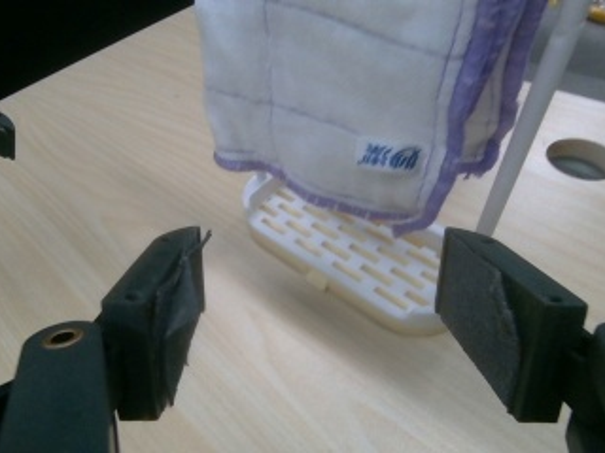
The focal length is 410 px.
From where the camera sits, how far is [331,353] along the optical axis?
23.8 centimetres

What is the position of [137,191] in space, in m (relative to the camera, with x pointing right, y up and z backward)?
(-0.141, 0.030, -0.344)

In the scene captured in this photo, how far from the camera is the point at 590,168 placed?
0.338m

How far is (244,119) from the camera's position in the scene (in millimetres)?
199

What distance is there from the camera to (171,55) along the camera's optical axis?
502mm

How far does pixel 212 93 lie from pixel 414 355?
17.8 centimetres

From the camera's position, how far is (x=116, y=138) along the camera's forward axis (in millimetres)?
397

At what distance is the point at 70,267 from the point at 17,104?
0.286 metres

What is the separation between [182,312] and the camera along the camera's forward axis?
8.1 cm

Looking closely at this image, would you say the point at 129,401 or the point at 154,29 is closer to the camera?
the point at 129,401

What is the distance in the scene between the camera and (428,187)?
0.163 meters

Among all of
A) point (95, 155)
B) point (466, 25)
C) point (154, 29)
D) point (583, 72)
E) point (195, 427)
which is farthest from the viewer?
point (583, 72)

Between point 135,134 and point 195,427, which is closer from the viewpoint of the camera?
point 195,427

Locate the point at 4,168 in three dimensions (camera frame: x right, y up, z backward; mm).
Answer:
(-288, 56, -381)

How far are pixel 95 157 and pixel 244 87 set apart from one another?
10.09 inches

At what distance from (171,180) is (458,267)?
0.299 m

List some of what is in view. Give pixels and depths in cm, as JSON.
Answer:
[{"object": "cloth", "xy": [356, 85], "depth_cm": 15.7}]

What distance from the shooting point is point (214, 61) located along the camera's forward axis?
186 mm
